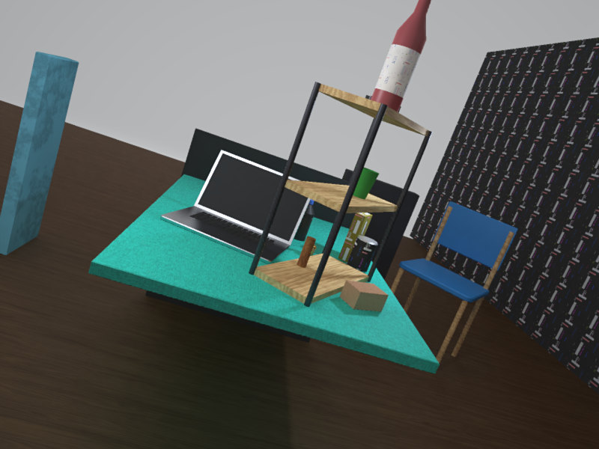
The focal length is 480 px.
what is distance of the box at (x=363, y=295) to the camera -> 1.25 m
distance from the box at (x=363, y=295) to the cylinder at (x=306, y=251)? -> 0.22 m
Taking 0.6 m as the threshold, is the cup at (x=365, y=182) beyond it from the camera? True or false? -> True
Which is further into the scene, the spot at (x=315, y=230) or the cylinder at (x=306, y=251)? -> The spot at (x=315, y=230)
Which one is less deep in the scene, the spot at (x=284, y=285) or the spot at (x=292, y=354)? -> The spot at (x=284, y=285)
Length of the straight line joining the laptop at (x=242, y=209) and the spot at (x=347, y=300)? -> 0.54 m
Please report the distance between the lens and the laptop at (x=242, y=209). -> 1.61 m
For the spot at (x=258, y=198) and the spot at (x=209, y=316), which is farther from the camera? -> The spot at (x=209, y=316)
